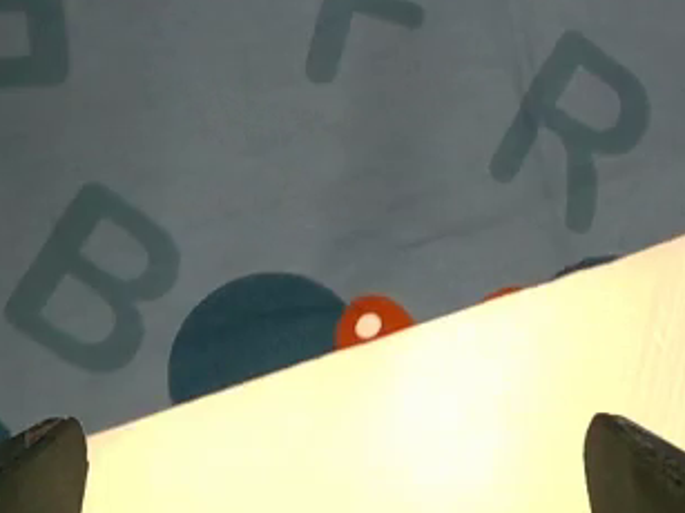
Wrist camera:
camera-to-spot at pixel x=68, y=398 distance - 12 inches
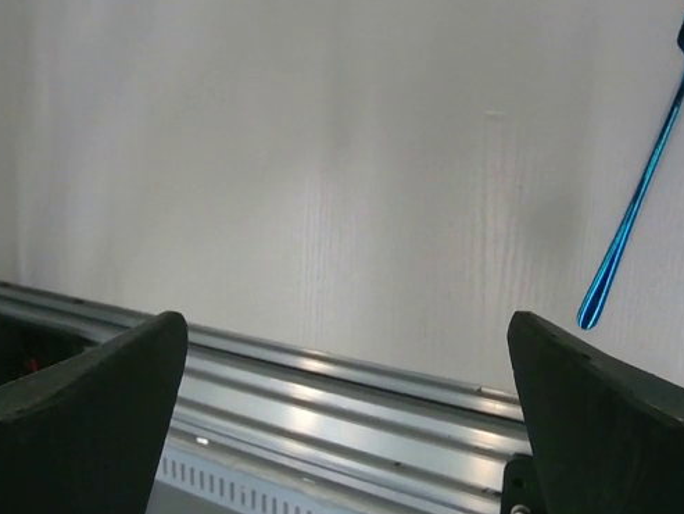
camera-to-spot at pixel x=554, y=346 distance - 5 inches
